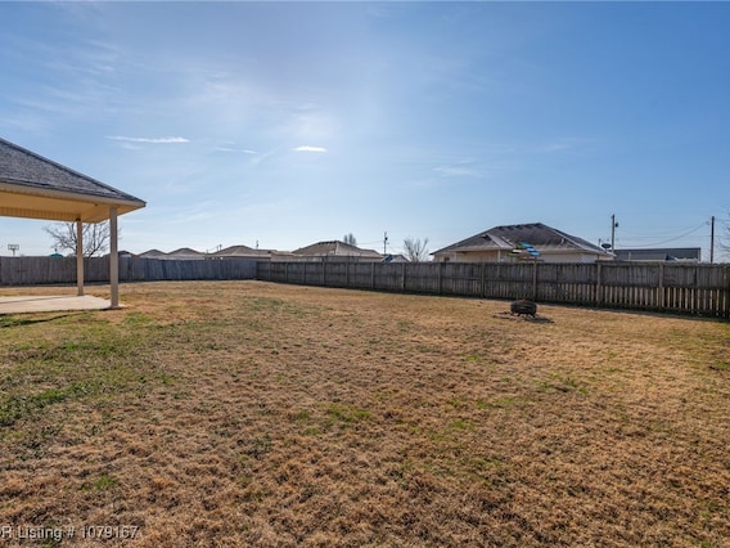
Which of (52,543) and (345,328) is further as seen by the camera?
(345,328)

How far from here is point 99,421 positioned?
10.2 feet

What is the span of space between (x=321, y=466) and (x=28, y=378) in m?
3.61

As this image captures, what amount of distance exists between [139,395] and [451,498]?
308 centimetres

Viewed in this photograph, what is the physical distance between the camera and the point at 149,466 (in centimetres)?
247

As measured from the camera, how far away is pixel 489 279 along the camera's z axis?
1507 cm

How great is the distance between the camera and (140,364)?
15.4 feet

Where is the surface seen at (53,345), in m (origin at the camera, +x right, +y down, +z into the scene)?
(-4.53, 1.04, 5.38)

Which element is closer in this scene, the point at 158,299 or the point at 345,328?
the point at 345,328

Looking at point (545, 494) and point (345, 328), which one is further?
point (345, 328)

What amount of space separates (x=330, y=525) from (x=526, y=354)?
4.52m

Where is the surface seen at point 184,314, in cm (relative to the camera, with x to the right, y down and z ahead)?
(-431, 97, 893)

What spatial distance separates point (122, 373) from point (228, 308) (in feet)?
20.3

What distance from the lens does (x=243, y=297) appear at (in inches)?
537

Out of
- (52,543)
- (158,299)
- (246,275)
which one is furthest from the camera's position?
(246,275)

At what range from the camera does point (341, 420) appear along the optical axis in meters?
3.32

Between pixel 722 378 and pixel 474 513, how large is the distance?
4.35m

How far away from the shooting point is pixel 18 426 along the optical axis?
2.92m

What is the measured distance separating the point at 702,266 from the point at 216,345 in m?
12.0

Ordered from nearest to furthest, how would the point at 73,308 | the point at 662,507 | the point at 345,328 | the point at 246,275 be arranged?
the point at 662,507, the point at 345,328, the point at 73,308, the point at 246,275

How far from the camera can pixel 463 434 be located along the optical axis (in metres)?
3.11

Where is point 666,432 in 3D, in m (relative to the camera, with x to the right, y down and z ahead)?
(2.43, 1.29, 3.21)

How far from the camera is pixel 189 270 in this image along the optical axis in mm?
27727
